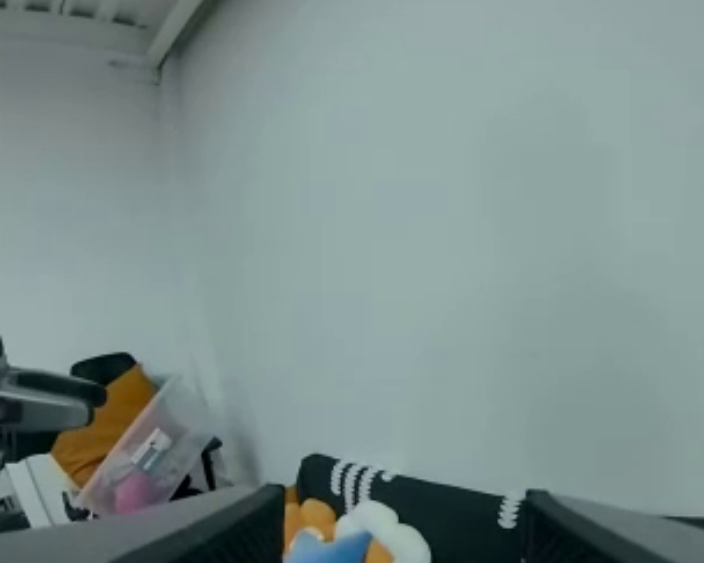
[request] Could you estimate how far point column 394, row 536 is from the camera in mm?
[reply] 817 mm
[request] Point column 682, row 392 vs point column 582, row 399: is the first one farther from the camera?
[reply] No
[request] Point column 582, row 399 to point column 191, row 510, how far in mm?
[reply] 780 mm
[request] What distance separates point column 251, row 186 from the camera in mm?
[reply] 1408 mm
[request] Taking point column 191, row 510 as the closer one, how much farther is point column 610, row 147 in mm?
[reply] 491 mm
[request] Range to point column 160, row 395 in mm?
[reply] 1224 mm
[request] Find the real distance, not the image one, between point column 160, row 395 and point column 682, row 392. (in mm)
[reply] 1569 mm
